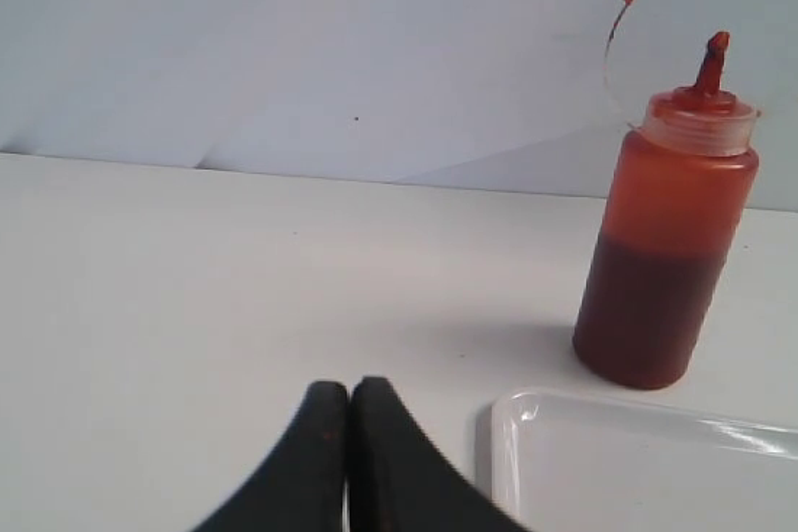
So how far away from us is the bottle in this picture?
39.3 cm.

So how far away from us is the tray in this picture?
40.7 cm.

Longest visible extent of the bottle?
19.3 cm.

